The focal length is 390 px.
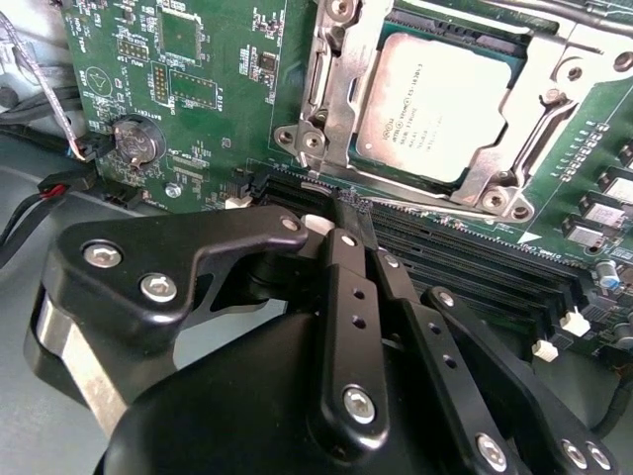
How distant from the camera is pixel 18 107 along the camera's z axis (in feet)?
0.671

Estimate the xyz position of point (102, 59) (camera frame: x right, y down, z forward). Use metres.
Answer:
(-0.087, -0.072, 0.158)

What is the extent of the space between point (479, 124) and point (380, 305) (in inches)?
2.60

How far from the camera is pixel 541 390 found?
0.093m

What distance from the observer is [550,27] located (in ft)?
0.353

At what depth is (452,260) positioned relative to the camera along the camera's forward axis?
0.167m

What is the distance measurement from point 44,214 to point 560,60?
0.681 feet

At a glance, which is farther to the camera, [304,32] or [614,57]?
[304,32]

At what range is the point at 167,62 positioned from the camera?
0.150 m

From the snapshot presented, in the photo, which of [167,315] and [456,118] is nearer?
[167,315]

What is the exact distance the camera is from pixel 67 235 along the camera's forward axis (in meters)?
0.073

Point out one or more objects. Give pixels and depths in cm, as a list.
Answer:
- round coin battery [134,140]: 17.1 cm
- cpu cover [335,93]: 13.1 cm
- green motherboard [199,89]: 15.3 cm

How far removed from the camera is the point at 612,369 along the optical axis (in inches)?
7.04

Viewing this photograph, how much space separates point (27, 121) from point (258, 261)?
0.185 metres

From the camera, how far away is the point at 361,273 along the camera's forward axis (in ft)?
0.361

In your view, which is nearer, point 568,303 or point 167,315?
point 167,315

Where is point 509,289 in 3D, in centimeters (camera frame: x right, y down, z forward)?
(8.4, 2.3, 16.8)

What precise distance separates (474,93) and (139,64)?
12.6 centimetres
